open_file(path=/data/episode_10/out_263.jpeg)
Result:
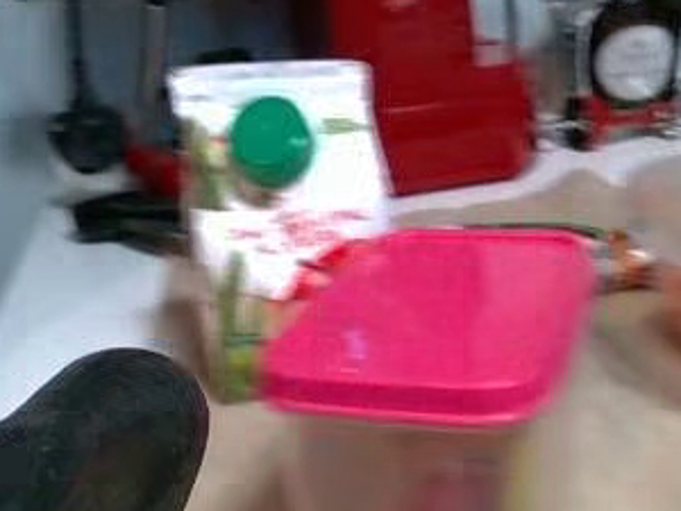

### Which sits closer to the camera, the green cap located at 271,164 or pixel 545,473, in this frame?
Pixel 545,473.

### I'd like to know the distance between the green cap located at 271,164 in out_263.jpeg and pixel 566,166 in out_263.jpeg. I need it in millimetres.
Around 339 millimeters.

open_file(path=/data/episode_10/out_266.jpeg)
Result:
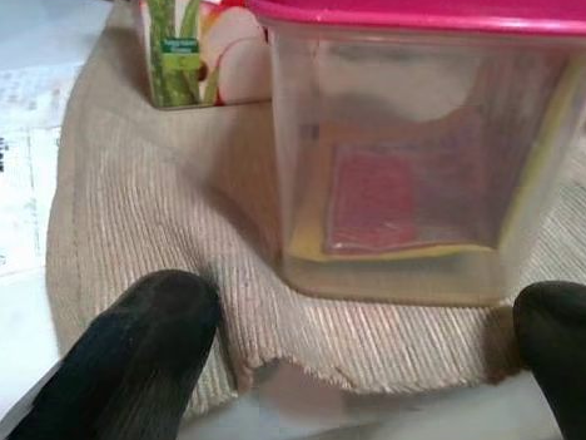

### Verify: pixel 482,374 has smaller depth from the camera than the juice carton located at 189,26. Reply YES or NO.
YES.

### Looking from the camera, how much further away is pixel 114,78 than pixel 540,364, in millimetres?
Around 132 millimeters.

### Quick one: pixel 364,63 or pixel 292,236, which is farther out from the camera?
Pixel 292,236.

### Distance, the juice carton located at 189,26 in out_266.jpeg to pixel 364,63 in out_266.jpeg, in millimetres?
Around 110 millimeters.

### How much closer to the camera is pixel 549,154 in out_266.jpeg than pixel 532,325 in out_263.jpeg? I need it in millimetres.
115 millimeters.

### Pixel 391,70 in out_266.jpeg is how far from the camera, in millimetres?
Around 82 millimeters.

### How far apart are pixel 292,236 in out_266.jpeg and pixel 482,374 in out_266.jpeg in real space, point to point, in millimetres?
Around 46 millimeters.

